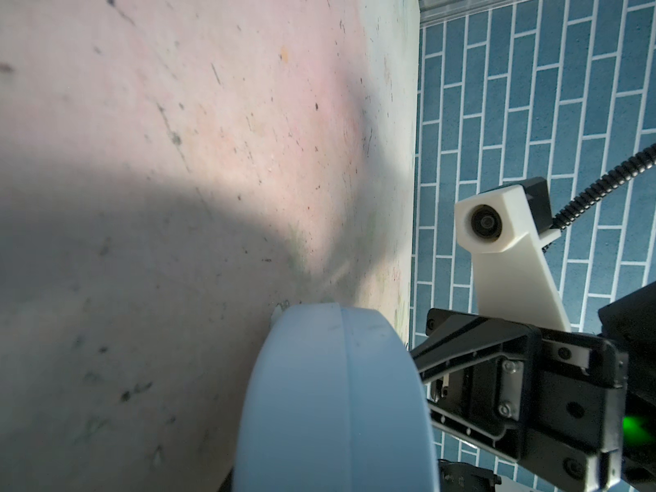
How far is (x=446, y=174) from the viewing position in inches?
24.66

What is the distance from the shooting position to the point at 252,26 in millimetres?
103

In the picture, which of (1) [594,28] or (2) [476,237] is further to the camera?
(1) [594,28]

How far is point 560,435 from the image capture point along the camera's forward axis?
12.2 centimetres

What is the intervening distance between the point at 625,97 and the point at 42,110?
2.485 feet

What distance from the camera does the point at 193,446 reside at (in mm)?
81

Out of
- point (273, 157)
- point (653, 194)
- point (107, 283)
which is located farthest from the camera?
point (653, 194)

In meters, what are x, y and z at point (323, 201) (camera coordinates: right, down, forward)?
(-0.003, -0.024, 0.163)

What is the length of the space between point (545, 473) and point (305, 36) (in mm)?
227

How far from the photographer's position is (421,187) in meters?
0.651

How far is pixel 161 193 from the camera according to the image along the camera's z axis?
0.235 feet

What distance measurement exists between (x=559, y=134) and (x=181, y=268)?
70.0 centimetres

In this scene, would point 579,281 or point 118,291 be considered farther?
point 579,281

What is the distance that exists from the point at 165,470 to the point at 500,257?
0.160m

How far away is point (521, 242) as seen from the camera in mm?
134

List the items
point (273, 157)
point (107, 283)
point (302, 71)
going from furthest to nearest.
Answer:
point (302, 71)
point (273, 157)
point (107, 283)

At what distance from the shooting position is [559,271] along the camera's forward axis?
55.2cm

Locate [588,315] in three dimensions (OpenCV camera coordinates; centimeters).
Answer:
(52.7, 13.1, 53.8)

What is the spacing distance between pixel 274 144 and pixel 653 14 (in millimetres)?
736

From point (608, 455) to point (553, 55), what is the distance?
0.661 metres

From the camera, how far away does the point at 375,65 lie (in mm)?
263

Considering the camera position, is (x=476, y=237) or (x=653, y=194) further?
(x=653, y=194)

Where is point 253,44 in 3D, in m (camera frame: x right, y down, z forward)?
(-0.027, -0.067, 0.104)
